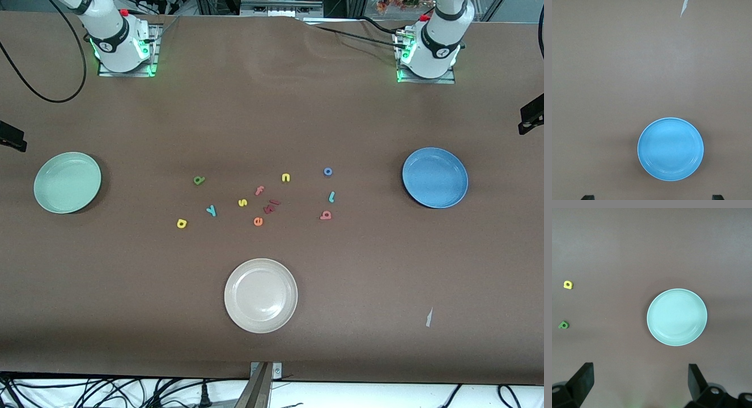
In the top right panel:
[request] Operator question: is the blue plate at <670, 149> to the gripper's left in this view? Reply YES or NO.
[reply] NO.
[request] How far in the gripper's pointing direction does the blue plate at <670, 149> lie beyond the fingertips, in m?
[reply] Approx. 0.444 m.
